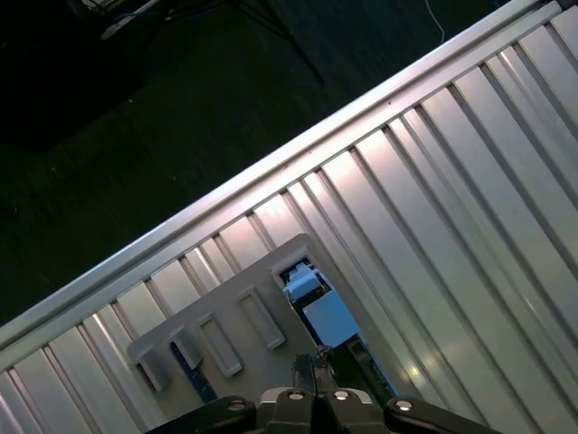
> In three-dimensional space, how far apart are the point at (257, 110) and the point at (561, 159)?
96.2 cm
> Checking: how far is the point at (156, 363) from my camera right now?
32.8 cm
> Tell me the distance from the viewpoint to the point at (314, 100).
118.4 cm
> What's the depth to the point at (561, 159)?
35.2 cm
